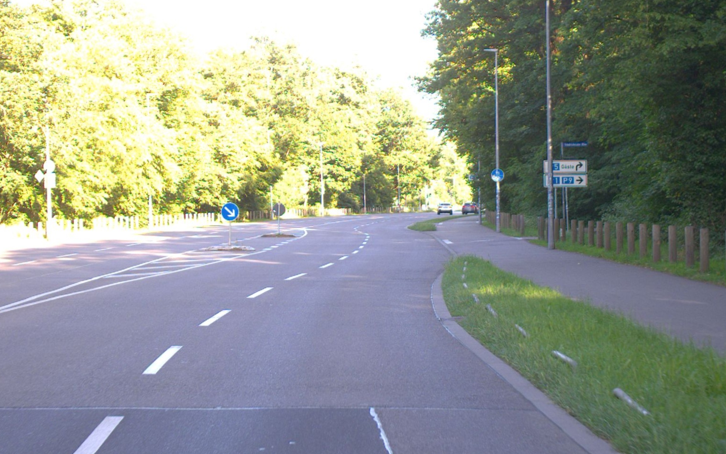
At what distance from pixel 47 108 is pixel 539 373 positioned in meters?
56.2

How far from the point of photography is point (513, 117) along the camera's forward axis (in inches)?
3037

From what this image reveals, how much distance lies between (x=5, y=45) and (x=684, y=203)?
124 ft

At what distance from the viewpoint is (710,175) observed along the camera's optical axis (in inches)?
1414

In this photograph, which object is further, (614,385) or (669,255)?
(669,255)

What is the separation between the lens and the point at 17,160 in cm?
7139

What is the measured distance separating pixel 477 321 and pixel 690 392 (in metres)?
9.26

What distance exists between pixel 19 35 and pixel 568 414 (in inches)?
2609

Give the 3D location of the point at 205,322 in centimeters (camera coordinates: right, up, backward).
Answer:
(-202, -122, -2077)

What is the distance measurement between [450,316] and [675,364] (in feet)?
30.1

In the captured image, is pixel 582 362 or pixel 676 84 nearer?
pixel 582 362

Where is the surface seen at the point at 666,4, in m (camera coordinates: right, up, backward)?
(6.73, 4.90, -36.18)

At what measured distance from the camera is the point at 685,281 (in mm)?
28784

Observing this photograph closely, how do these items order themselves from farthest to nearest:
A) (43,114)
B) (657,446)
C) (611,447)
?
(43,114), (611,447), (657,446)

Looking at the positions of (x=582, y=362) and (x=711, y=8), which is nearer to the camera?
(x=582, y=362)

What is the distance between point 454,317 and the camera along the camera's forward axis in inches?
870

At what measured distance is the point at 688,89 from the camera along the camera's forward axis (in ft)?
117

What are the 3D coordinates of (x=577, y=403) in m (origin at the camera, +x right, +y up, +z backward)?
(1.60, -1.30, -12.12)

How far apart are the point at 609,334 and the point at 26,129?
5651 centimetres

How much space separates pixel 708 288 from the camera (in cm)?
2700

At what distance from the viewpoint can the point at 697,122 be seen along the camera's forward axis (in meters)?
36.1

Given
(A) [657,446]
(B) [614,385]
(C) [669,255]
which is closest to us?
(A) [657,446]

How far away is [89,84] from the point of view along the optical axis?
7379 cm
